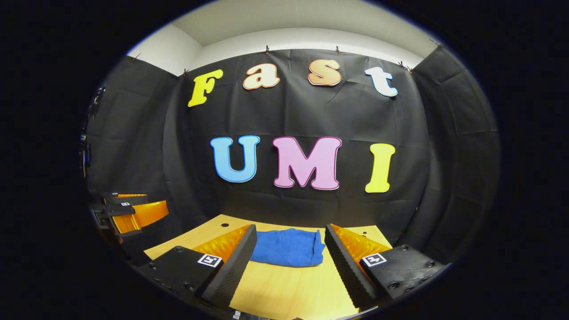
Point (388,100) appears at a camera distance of 56 cm.
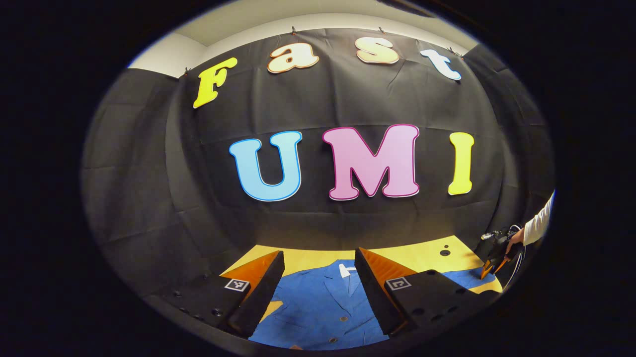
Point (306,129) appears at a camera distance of 53 cm.
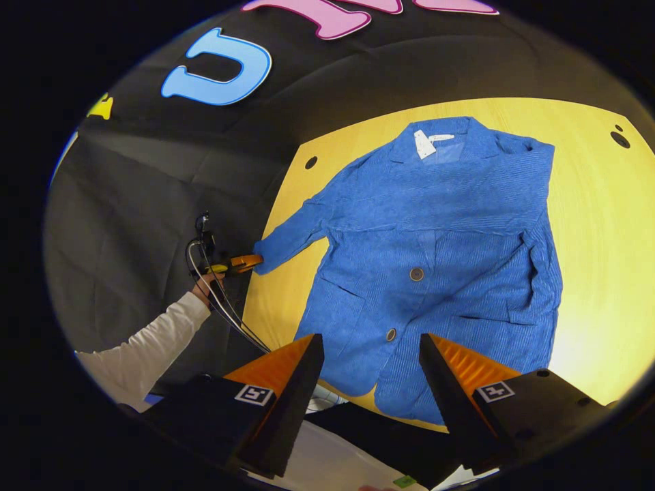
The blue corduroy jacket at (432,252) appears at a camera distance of 30 cm.
